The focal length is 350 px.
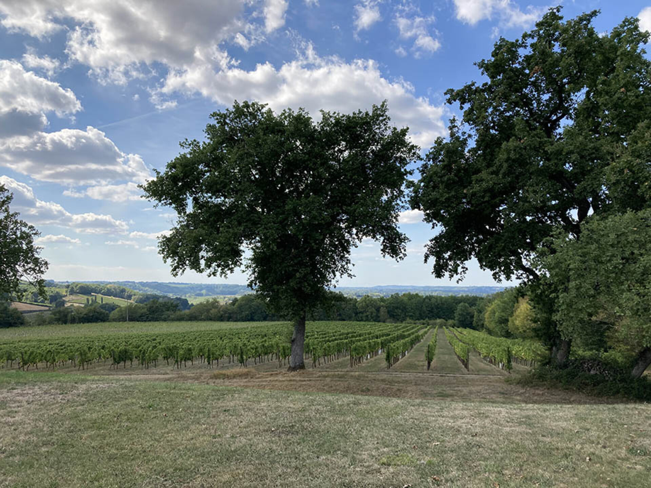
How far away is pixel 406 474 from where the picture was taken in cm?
583

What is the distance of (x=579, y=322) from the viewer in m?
13.9

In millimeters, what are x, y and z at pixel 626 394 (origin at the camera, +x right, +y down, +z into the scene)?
(12350, 6171, 14453)

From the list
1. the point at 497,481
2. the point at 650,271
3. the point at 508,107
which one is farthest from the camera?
the point at 508,107

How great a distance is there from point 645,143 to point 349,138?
13.1 metres

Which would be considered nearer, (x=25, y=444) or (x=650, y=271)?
(x=25, y=444)

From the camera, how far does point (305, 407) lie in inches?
413

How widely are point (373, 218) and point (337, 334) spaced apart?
148 ft

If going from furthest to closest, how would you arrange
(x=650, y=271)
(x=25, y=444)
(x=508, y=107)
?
(x=508, y=107), (x=650, y=271), (x=25, y=444)

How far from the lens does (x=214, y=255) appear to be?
18.9 meters

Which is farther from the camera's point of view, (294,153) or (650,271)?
(294,153)

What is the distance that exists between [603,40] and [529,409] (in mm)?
16829

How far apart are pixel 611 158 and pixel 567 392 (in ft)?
34.3

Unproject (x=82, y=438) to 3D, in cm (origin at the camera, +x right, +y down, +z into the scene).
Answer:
(-532, 426, 770)

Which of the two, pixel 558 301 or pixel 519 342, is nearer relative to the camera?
pixel 558 301

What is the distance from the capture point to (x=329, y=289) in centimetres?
2228

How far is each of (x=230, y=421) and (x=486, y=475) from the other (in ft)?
19.8

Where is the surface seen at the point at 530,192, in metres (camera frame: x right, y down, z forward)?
(9.20, -2.31, 15.83)

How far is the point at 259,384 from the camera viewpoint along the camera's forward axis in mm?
16484

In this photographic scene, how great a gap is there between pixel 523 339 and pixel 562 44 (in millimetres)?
36325

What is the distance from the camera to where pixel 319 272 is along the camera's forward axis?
21078 mm

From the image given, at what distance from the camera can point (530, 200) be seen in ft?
51.8

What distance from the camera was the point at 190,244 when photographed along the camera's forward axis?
18.6 metres
